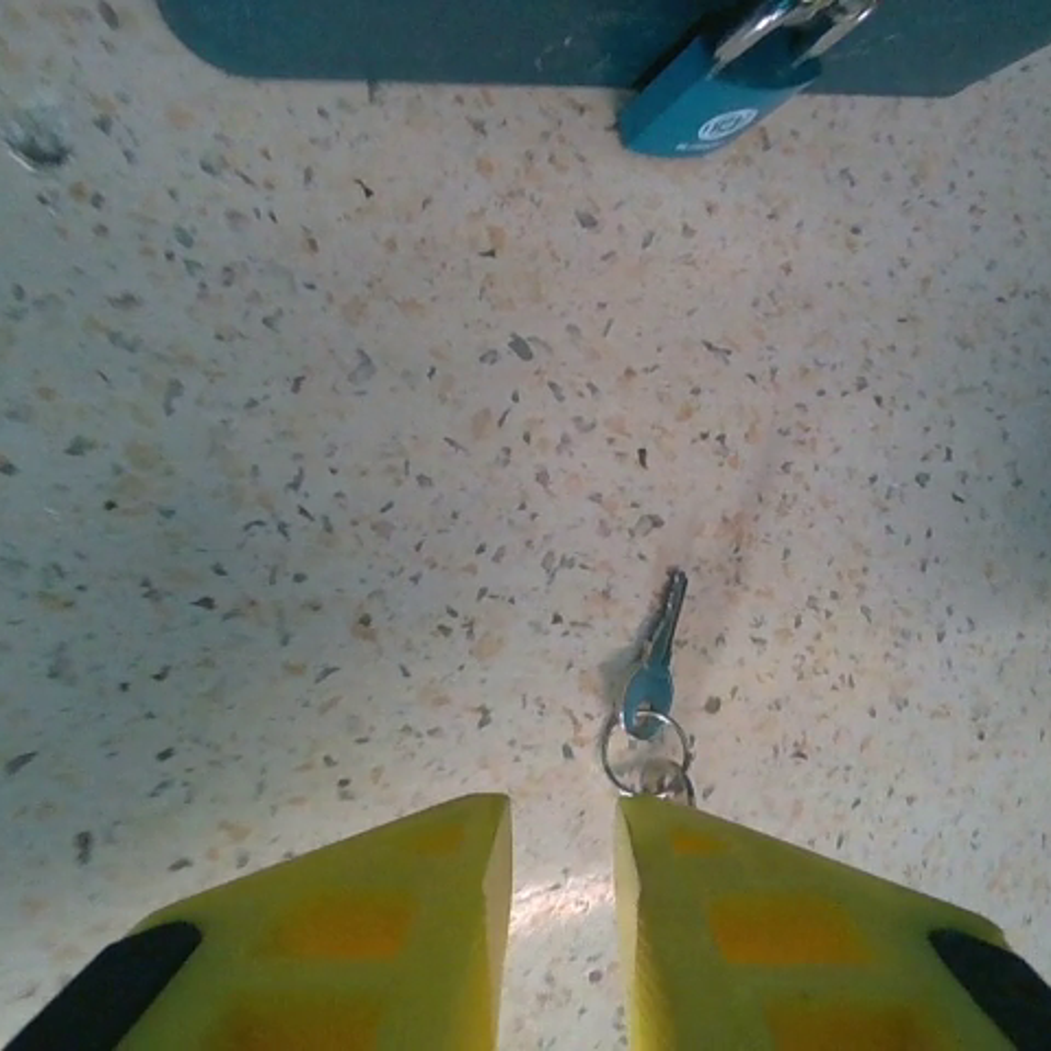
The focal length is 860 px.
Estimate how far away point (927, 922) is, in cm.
6.4
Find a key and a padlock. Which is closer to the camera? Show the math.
Key: pixel (651, 684), depth ≈ 15.3 cm
Padlock: pixel (730, 77), depth ≈ 13.0 cm
Compare the depths: 13.0 < 15.3
Closer to the camera: padlock
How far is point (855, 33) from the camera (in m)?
0.145
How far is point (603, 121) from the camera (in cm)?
14.9
